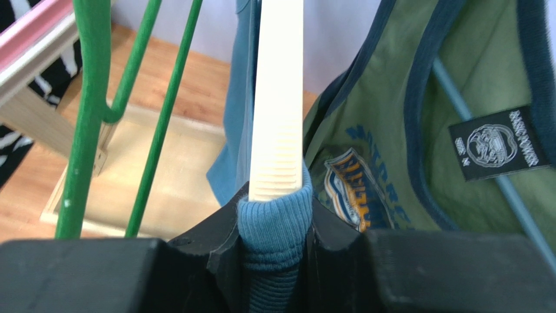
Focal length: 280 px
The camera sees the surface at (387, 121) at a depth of 28 centimeters.
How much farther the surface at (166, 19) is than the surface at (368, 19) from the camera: 16 centimeters.
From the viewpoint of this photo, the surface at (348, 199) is 41 centimeters away.
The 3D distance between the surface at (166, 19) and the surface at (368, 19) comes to 41 centimeters.
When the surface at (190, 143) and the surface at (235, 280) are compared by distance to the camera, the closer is the surface at (235, 280).
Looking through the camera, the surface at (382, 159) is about 32 centimeters away.
